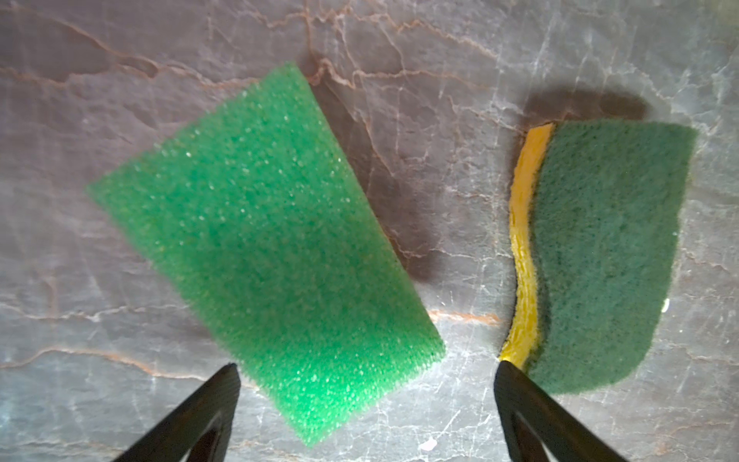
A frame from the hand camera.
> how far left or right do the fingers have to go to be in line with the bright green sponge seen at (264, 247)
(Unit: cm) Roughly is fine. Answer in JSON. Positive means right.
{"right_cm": -3}
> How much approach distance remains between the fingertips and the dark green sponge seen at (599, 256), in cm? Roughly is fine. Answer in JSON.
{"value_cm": 3}
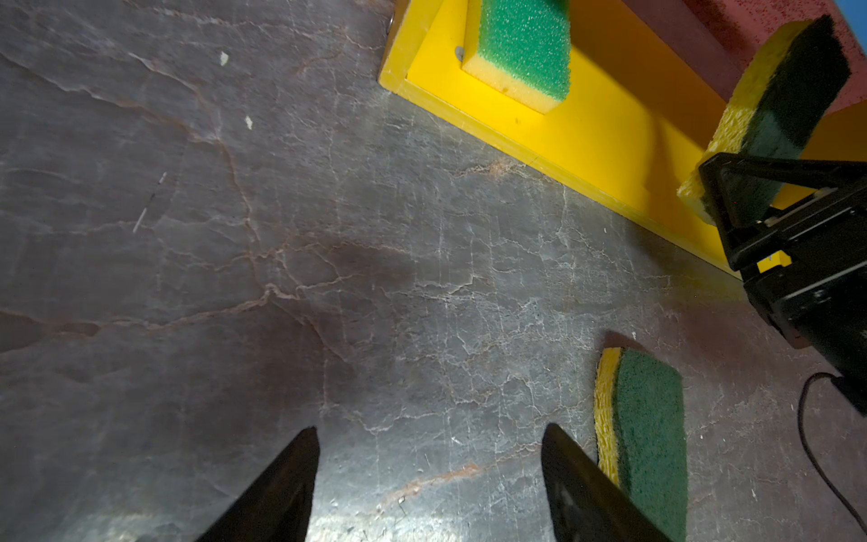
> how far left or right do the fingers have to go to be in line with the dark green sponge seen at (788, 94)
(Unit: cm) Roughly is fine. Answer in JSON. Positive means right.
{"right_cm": 23}
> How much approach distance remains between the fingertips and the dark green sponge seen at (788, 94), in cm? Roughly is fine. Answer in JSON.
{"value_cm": 16}
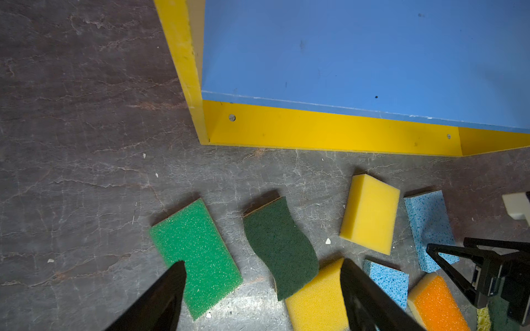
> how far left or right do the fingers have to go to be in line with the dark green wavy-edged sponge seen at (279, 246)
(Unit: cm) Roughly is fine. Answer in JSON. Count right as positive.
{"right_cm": 2}
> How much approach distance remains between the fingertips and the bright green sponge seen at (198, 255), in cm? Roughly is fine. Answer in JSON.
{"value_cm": 9}
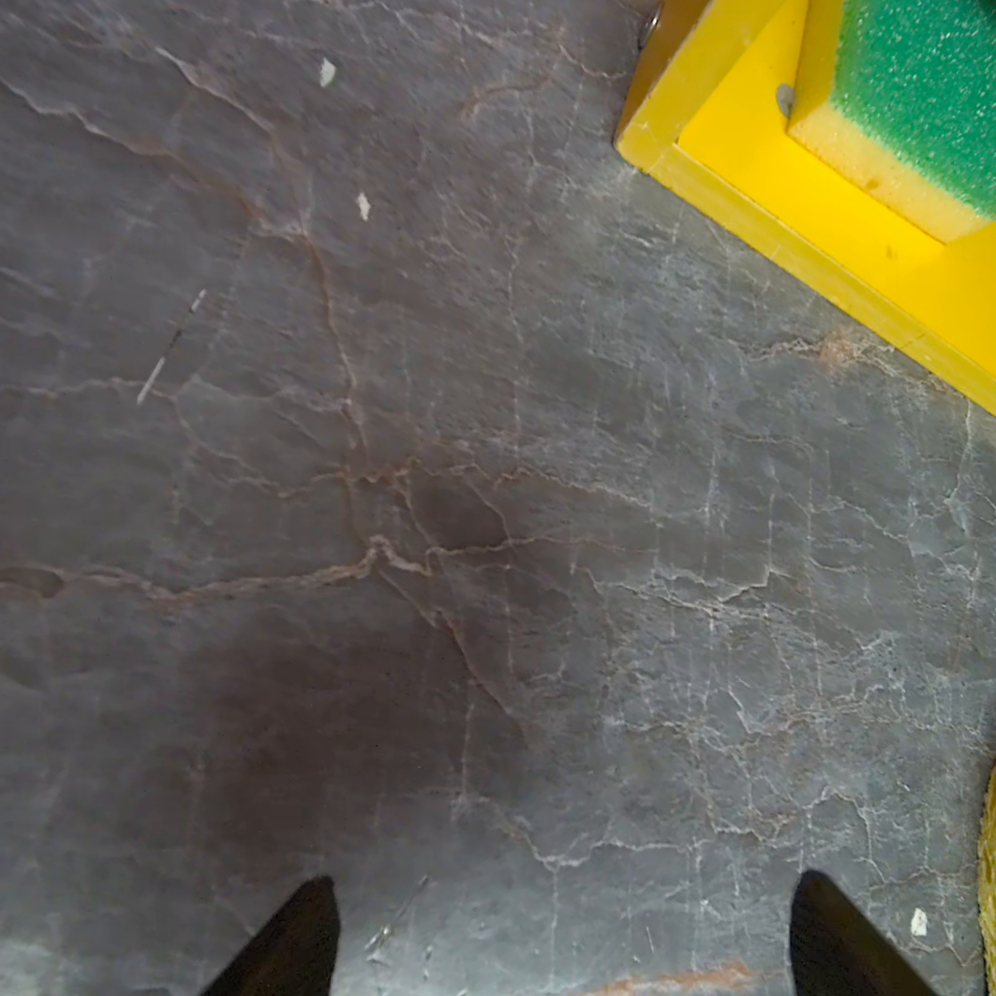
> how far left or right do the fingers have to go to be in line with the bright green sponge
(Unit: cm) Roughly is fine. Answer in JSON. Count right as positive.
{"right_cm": 10}
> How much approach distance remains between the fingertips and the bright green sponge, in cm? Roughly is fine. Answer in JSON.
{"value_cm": 15}
